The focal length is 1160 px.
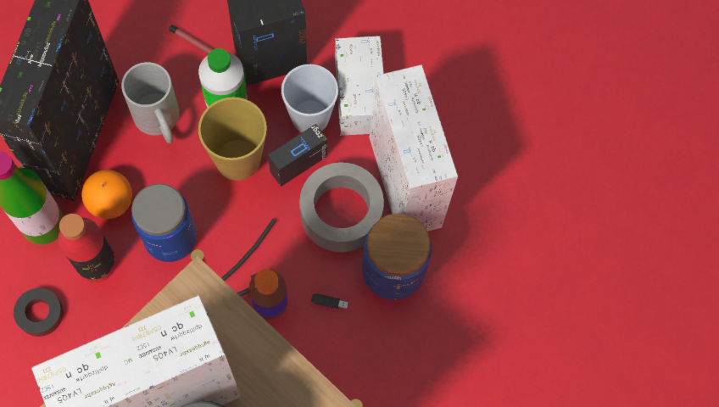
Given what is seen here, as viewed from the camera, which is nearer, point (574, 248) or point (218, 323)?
point (218, 323)

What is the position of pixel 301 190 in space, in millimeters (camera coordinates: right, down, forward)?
(-81, -18, 1620)

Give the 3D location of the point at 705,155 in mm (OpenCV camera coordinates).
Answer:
(495, -69, 1656)

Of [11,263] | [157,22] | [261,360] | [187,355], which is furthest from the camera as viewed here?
[157,22]

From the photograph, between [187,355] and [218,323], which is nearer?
[187,355]

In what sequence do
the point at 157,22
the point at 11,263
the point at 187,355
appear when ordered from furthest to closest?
the point at 157,22
the point at 11,263
the point at 187,355

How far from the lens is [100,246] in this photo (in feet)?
4.83

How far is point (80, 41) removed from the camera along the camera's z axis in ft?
4.78

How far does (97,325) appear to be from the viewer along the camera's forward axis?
1.55 meters

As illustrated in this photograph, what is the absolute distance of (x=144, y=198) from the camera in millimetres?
1473

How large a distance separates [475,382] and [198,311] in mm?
623

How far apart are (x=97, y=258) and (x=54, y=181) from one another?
0.13 m

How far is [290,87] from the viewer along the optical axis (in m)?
1.60

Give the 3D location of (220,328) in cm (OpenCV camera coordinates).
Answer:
(-14.6, 13.2, 122.0)

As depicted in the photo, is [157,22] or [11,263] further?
[157,22]

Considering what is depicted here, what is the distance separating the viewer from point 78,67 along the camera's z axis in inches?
57.95

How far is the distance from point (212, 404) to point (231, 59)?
24.69 inches

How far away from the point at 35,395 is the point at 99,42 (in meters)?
0.47

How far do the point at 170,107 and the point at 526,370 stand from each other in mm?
601

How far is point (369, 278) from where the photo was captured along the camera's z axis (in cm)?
153.0

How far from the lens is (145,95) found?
165.2 cm

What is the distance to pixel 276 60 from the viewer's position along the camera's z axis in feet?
5.33

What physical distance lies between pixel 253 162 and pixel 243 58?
0.481 ft
